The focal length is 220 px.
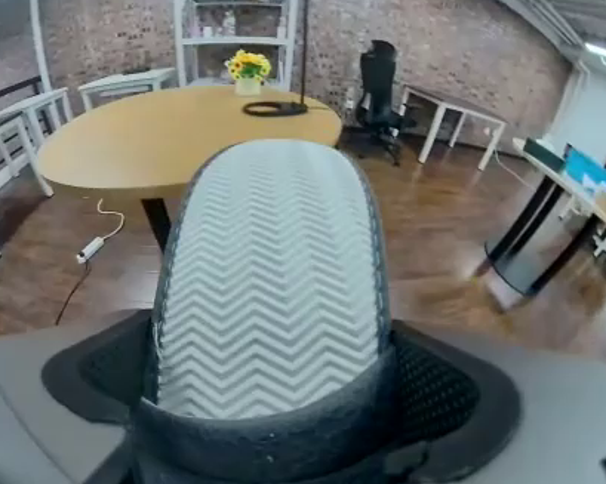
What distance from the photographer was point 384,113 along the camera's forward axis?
197.3 cm

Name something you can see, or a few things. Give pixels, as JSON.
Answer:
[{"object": "slipper", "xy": [268, 268]}]

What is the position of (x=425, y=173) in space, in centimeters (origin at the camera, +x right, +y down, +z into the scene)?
(139.9, -72.2, 231.6)

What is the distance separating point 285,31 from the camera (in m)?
1.53

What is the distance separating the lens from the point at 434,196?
199.3 centimetres

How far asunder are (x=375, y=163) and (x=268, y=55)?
1776 millimetres

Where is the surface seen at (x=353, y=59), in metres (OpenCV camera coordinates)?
(0.697, -2.217, 2.225)

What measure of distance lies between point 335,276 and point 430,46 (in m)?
3.74

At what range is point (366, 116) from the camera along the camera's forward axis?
206.0 cm

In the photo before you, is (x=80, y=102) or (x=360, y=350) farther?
(x=80, y=102)

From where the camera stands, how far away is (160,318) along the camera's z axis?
0.08 m

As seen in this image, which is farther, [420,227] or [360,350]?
[420,227]

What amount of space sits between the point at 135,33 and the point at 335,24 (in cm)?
239.7

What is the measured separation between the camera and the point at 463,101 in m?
2.50

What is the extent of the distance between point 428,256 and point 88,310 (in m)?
1.99

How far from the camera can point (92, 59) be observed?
147.6 cm

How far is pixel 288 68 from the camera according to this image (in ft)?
5.58

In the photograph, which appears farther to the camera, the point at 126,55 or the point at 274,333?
the point at 126,55
